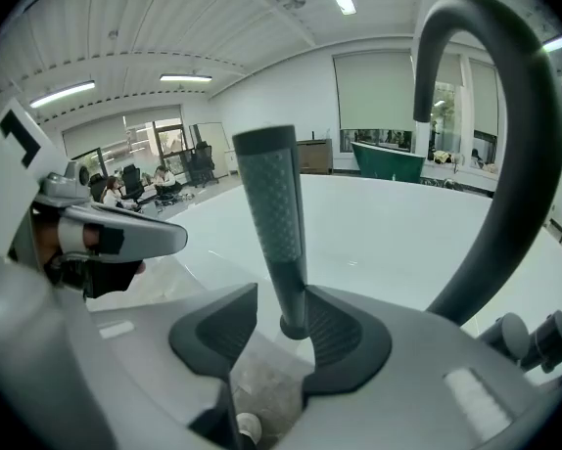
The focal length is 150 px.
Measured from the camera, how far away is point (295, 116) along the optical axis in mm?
2783

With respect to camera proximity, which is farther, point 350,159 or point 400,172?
point 350,159

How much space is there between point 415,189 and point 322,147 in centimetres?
224.8

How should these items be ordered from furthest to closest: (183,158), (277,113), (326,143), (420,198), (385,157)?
(183,158) > (277,113) > (326,143) > (385,157) > (420,198)

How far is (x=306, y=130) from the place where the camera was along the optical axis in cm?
283.2

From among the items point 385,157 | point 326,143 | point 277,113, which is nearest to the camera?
point 385,157

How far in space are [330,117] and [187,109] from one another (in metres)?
4.08

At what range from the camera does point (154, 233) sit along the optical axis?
0.348 feet

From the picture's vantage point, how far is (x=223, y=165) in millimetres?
4241

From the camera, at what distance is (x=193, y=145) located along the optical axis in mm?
3690

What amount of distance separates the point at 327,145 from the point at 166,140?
4.46 metres

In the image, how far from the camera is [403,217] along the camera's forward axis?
1.451 feet

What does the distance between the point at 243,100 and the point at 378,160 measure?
364.8 cm

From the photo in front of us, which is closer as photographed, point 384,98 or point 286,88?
point 384,98

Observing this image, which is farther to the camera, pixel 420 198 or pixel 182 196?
pixel 182 196

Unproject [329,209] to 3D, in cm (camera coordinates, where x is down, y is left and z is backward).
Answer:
(-6.1, -19.9, -58.8)

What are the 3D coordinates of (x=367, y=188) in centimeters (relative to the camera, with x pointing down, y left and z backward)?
(-15.6, -37.8, -57.8)

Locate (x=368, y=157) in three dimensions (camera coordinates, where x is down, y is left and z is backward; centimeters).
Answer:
(-100.8, -134.1, -192.6)

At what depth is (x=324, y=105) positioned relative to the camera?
2.37m

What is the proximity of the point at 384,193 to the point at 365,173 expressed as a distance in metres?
2.03

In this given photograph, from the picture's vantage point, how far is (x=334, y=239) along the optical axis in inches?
21.21

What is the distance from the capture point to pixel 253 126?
134.38 inches

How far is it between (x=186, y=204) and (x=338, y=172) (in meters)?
3.07
